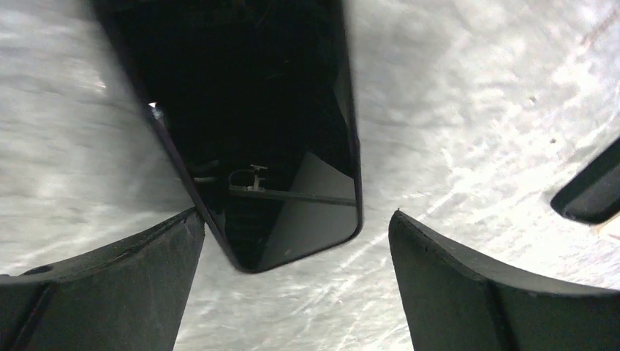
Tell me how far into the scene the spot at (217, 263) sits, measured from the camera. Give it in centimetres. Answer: Close to 18.1 centimetres.
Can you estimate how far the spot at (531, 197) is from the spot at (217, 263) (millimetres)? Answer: Looks like 224 millimetres.
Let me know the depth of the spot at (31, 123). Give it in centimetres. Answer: The spot at (31, 123) sits about 10.9 centimetres away.
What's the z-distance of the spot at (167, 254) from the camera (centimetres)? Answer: I'd estimate 11.1 centimetres.
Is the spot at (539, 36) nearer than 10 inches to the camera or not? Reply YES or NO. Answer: YES
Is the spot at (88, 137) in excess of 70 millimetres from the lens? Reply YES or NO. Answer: YES
